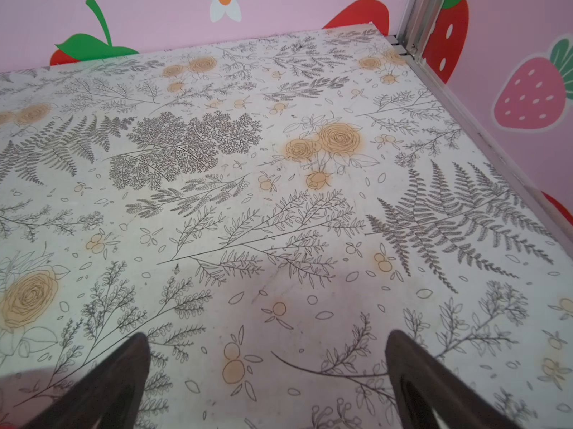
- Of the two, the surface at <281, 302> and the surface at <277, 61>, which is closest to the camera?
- the surface at <281, 302>
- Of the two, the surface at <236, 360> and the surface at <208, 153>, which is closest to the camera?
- the surface at <236, 360>
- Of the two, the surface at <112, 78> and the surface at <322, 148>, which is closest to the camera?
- the surface at <322, 148>
